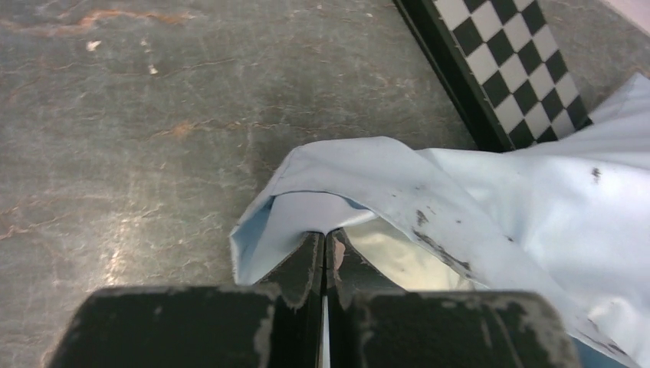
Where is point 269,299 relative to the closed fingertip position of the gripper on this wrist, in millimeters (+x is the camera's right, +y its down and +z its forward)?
(-4, -7, -116)

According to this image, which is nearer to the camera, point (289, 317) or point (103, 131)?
point (289, 317)

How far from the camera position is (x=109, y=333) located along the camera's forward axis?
0.100 feet

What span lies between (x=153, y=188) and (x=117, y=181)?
0.029m

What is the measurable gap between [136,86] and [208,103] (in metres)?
0.061

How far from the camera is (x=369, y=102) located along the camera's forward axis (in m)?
0.375

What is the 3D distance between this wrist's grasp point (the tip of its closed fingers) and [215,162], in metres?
0.204

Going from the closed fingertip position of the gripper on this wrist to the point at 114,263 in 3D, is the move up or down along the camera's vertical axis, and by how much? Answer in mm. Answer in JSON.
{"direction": "down", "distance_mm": 51}

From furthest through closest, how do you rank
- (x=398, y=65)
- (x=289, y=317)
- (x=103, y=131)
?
(x=398, y=65) > (x=103, y=131) > (x=289, y=317)

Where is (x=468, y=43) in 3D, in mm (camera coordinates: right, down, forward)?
(158, -162, 376)

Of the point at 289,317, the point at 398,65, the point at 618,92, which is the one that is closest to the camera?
the point at 289,317

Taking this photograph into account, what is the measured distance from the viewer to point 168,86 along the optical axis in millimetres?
300

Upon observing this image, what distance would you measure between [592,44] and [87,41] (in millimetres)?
664

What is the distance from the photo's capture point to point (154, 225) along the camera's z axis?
30.0cm

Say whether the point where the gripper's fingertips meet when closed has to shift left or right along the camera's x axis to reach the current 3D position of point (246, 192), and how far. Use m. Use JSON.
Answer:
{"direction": "left", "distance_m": 0.081}

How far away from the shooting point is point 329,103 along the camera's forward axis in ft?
1.172

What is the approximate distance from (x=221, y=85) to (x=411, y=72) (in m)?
0.218

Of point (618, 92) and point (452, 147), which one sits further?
point (618, 92)

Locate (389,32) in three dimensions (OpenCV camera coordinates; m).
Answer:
(0.068, -0.176, 0.380)

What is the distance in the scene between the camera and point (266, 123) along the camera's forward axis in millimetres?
333

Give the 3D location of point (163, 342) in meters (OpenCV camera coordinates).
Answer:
(-0.015, 0.014, 0.030)

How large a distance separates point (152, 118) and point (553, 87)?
0.476m

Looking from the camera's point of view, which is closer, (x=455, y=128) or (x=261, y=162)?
(x=261, y=162)

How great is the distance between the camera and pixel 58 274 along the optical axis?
275mm

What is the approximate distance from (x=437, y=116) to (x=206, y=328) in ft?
1.367

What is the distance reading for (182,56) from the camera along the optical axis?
0.994 ft

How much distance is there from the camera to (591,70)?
1.686ft
